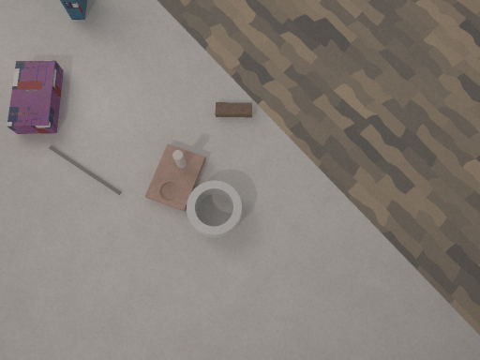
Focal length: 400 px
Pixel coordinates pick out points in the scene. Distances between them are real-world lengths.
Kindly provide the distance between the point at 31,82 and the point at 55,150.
6 in.
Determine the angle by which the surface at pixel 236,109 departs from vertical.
88°.
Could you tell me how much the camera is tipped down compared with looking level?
75°.
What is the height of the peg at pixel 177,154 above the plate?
2 in.
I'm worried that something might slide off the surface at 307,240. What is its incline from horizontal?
0°.
